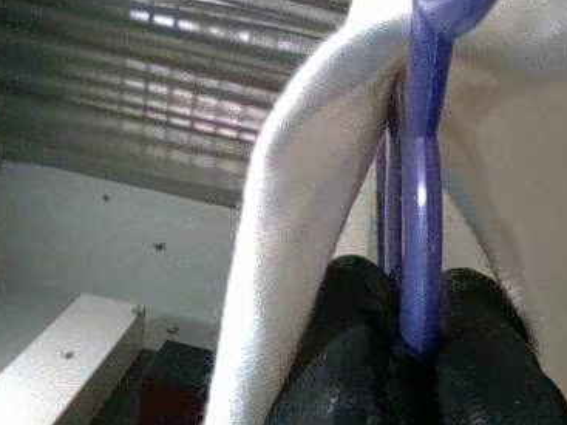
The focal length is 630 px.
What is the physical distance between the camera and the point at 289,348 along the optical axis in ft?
0.236

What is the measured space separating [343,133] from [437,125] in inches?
0.49

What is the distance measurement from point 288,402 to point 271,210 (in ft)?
0.071

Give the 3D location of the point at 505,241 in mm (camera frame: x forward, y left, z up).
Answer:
(96, -36, -5)

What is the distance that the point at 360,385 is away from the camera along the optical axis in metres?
0.062

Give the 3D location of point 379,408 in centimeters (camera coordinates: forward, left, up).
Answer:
(5.9, -0.9, -1.9)

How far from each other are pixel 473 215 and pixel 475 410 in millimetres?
41

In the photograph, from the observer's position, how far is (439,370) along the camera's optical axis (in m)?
0.066

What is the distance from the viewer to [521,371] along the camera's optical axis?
0.063 meters

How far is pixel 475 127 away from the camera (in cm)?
8.7

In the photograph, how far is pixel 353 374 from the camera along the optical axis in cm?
6.3

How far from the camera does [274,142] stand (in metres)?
0.072

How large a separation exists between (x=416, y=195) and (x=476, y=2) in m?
0.024

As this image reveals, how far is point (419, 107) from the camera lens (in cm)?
7.2

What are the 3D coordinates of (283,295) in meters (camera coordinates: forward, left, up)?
(0.073, 0.000, -0.010)

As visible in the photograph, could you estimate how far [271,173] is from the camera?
0.235 ft
